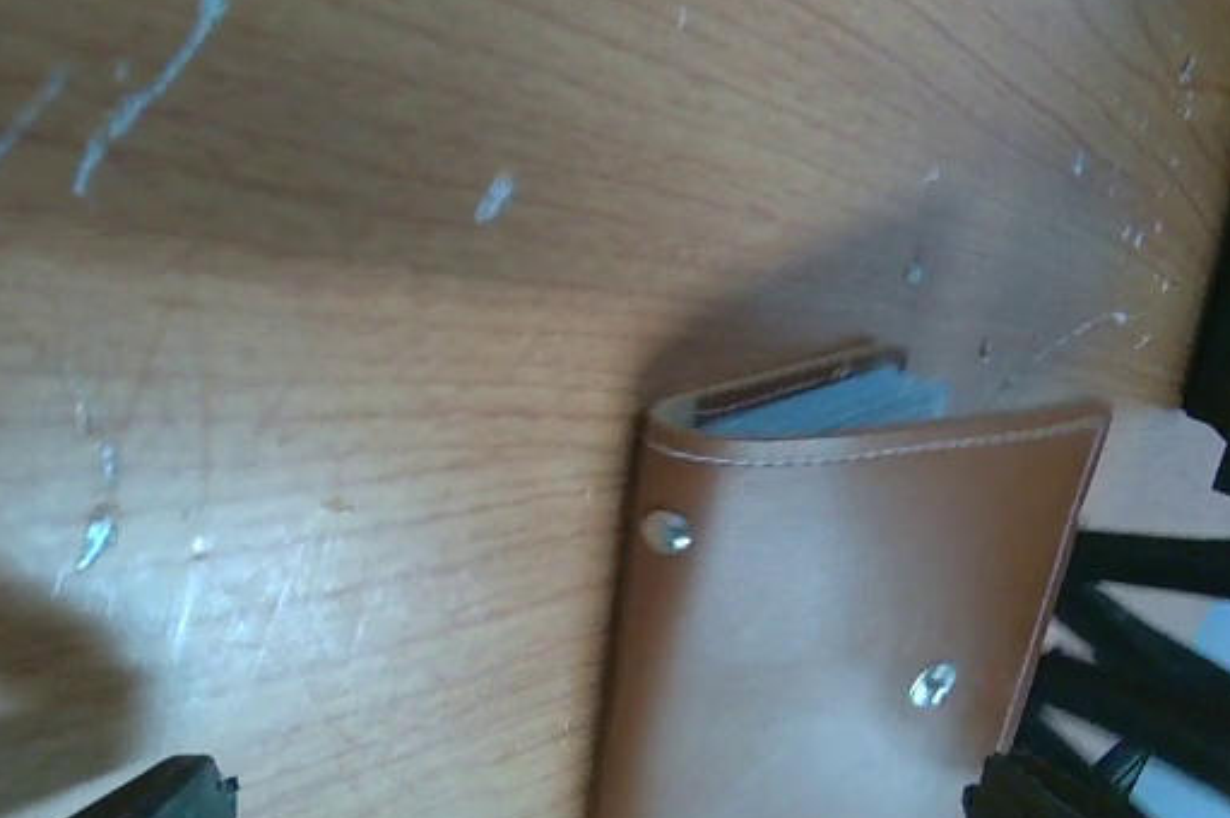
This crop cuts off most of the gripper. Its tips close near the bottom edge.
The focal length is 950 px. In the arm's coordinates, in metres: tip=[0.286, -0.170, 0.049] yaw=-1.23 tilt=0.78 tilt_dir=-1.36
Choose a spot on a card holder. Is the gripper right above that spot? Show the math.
Card holder: at (834, 609)
Spot straight below the gripper: (386, 640)
Error right in the image ≈ 0.064 m
Error up in the image ≈ -0.016 m, ignoring height (the point only appears above the landing spot because of the viewpoint)
Image right, in the arm's axes = (cos(yaw), sin(yaw)) = (cos(-1.23), sin(-1.23)) = (0.334, -0.942)
Image up, in the arm's axes = (-sin(yaw), cos(yaw)) = (0.942, 0.334)
Move = error right * image right + error up * image up = 0.064 * (0.334, -0.942) + (-0.016) * (0.942, 0.334) = (0.006, -0.066) m
New position = tip + move = (0.286, -0.170) + (0.006, -0.066) = (0.292, -0.236) m
Distance to move = sqrt(0.006^2 + (-0.066)^2) = 0.066 m
Lined up (within 0.02 m)? 0.066 >= 0.02, so no
